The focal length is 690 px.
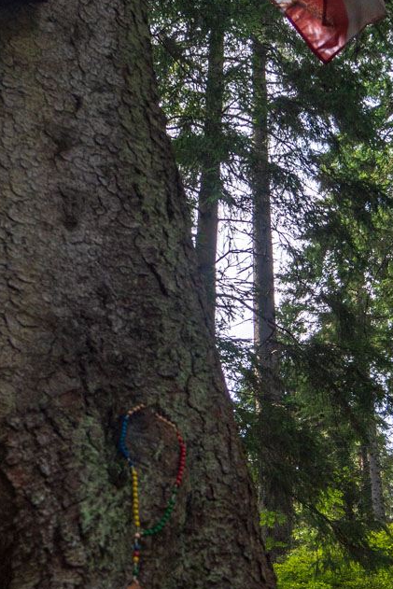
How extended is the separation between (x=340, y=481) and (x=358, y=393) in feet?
3.32

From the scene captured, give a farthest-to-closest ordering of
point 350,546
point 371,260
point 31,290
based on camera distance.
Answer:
point 371,260
point 350,546
point 31,290

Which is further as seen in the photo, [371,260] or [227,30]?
[371,260]

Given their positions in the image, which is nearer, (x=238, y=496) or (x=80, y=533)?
(x=80, y=533)

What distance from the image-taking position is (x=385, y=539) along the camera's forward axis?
811 cm

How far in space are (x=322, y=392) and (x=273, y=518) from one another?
1.47 m

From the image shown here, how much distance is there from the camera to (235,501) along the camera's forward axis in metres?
2.30

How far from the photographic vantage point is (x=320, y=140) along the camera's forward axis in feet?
28.8

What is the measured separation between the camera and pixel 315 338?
26.8 feet

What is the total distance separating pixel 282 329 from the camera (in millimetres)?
7927

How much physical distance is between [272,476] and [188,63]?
3.86m

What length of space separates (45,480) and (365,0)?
315 centimetres

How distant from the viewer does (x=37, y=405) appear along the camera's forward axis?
6.74 ft

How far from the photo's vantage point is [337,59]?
780cm

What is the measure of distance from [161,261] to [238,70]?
19.1ft

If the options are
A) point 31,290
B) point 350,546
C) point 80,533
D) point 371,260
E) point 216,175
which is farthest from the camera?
point 371,260

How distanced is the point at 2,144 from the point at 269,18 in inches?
271

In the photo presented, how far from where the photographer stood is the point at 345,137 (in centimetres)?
957

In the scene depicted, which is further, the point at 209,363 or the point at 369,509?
the point at 369,509

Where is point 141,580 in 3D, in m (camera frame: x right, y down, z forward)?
(-0.16, 0.84, 1.95)

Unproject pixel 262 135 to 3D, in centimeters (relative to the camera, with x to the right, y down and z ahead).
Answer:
(108, -251, 1143)

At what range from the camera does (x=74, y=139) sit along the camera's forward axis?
2657 millimetres

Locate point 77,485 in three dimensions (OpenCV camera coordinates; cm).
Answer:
(-35, 56, 196)
